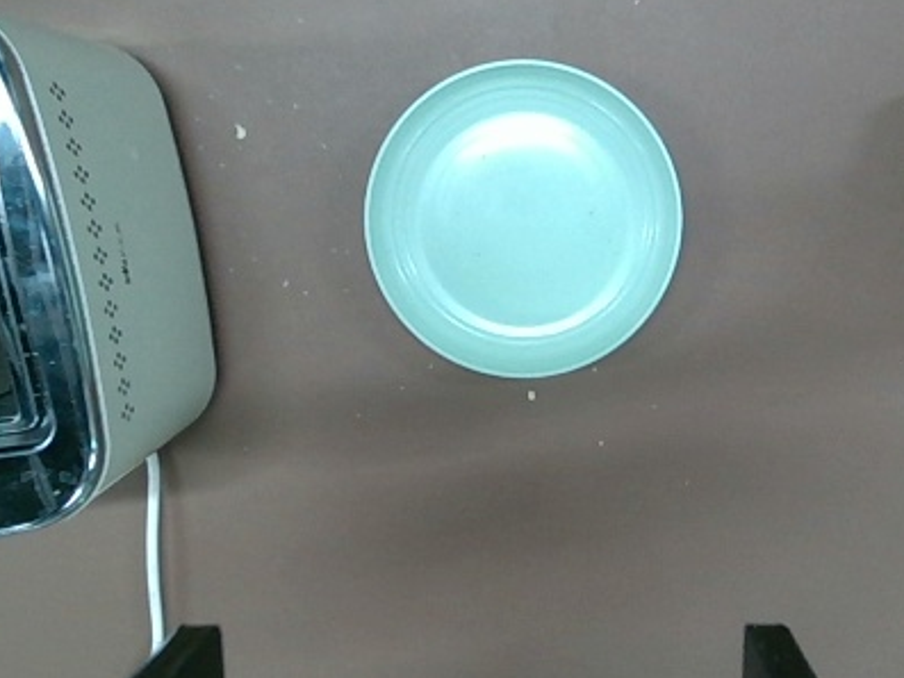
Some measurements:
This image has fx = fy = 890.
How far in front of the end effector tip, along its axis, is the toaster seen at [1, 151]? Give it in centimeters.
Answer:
22.9 centimeters
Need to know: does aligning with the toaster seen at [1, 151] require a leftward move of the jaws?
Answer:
yes
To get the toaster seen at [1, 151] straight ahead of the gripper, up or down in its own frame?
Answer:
up
